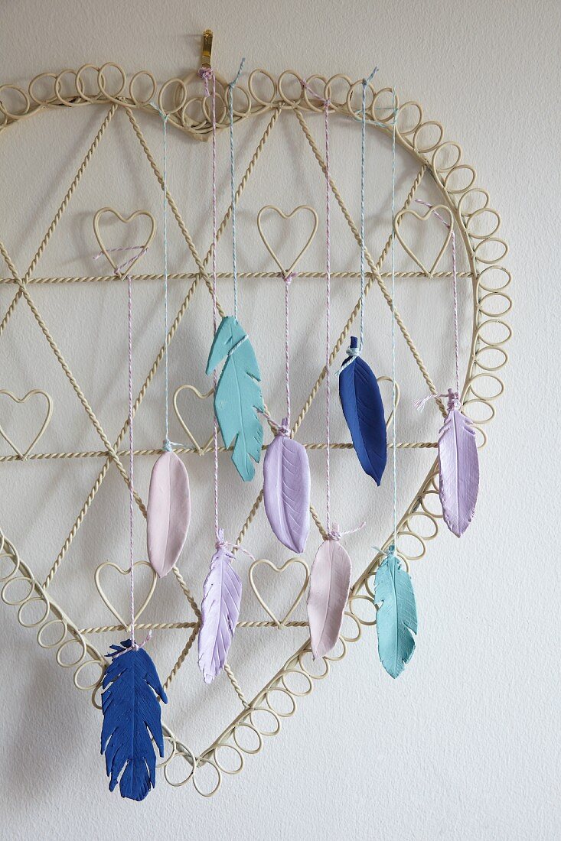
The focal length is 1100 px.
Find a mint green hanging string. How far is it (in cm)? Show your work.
Position in the image: (165, 289)
Opposite edges: (160, 110), (167, 451)
Size in the image = sqrt((167 - 160)**2 + (451 - 110)**2) = 341 px
True size ~ 17.0 cm
Distance from the camera = focal length * true size / size in the image = 1100 * 17.0 / 341 = 54.8 cm
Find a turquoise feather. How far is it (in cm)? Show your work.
Position in the image: (239, 394)
Opposite edges: (228, 316), (249, 480)
Size in the image = sqrt((249 - 228)**2 + (480 - 316)**2) = 165 px
True size ~ 8.2 cm
Distance from the camera = focal length * true size / size in the image = 1100 * 8.2 / 165 = 54.7 cm
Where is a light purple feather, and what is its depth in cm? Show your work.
Position in the image: (458, 469)
Opposite edges: (451, 391), (460, 536)
Size in the image = sqrt((460 - 451)**2 + (536 - 391)**2) = 145 px
True size ~ 7.4 cm
Distance from the camera = focal length * true size / size in the image = 1100 * 7.4 / 145 = 56.1 cm
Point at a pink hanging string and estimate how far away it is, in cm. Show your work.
Position in the image: (209, 77)
Opposite edges: (209, 67), (219, 545)
Size in the image = sqrt((219 - 209)**2 + (545 - 67)**2) = 478 px
True size ~ 24.2 cm
Distance from the camera = focal length * true size / size in the image = 1100 * 24.2 / 478 = 55.7 cm
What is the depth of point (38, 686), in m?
0.577
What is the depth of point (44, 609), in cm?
57.2
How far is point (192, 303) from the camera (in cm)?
57.2
